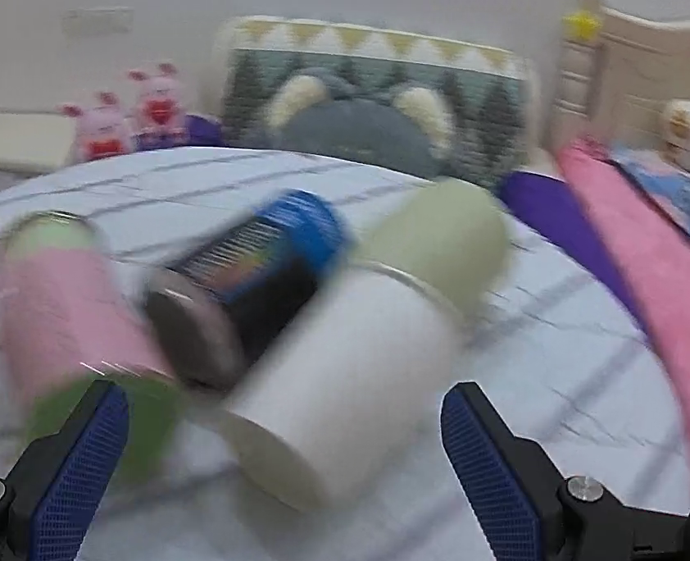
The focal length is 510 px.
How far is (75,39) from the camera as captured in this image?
1223 mm

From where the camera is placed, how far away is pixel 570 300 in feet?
1.100

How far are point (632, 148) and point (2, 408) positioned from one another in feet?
4.359

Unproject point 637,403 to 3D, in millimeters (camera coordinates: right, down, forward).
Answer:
(170, 71, 251)

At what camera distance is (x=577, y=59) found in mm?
1048

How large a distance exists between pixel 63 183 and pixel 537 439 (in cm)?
42.2

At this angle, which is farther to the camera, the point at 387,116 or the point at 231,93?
the point at 231,93

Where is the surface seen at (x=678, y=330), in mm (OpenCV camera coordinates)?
(463, 73, 588)

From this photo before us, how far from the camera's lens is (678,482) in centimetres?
20.9

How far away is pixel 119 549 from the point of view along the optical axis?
156 millimetres

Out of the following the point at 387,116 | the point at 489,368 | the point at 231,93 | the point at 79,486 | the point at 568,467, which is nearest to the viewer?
the point at 79,486

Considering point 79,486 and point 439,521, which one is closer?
point 79,486

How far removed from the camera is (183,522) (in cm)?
17.3

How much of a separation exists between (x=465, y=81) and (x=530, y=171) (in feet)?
0.767

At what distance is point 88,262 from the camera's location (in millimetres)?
204

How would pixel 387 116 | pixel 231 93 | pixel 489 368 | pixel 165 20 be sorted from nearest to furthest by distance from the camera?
pixel 489 368 → pixel 387 116 → pixel 231 93 → pixel 165 20

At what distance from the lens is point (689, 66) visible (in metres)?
0.983

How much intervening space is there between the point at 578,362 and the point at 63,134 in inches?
54.24

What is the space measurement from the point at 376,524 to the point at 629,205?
0.962 meters

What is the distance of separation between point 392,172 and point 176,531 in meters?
0.404

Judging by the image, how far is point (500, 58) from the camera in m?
1.035

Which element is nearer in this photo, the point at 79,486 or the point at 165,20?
the point at 79,486

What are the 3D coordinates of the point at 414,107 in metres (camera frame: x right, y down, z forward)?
(0.140, -0.332, 0.937)
